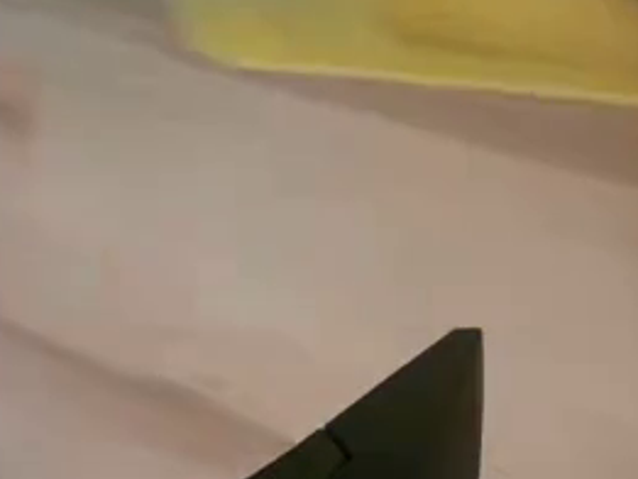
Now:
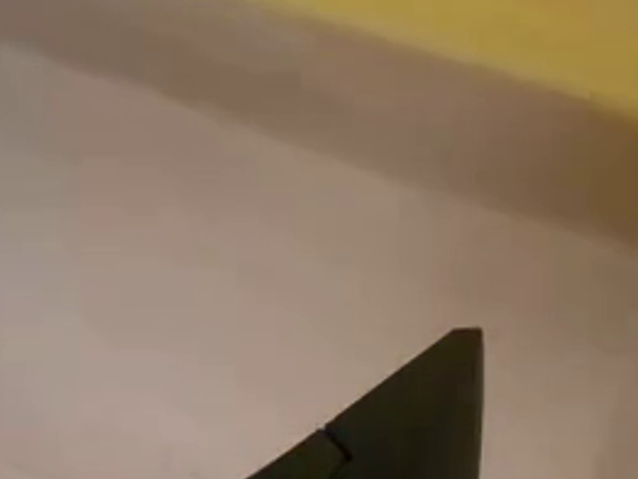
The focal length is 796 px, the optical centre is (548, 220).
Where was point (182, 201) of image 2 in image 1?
[383, 177]
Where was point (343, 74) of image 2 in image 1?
[497, 80]
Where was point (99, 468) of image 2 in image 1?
[321, 377]
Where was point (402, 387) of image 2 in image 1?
on the gripper
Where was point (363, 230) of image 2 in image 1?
[512, 191]
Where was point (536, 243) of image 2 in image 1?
[637, 193]
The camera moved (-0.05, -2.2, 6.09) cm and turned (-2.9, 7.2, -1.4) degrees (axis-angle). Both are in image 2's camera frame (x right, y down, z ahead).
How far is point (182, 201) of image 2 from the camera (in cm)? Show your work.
Match in image 1: (383, 177)
Lens distortion: small
Without the rotation = (383, 177) rotated by (2.9, -7.2, 1.4) degrees = (276, 129)
Disparity in x = 276 - 182 = 94 px
Pixels from centre = 276 - 548 = -272 px
Depth = (focal length × move right - pixels from centre × move ahead) / disparity = (796 × (-0.05) - (-272) × 6.09) / 94 = (-39.8 - (-1656.48)) / 94 = 1616.68 / 94 = 17.2 cm
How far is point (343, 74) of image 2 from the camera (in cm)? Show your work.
Match in image 1: (497, 80)
Lens distortion: small
Without the rotation = (497, 80) rotated by (2.9, -7.2, 1.4) degrees = (398, 33)
Disparity in x = 398 - 343 = 55 px
Pixels from centre = 398 - 548 = -150 px
Depth = (focal length × move right - pixels from centre × move ahead) / disparity = (796 × (-0.05) - (-150) × 6.09) / 55 = (-39.8 - (-913.5)) / 55 = 873.7 / 55 = 15.9 cm
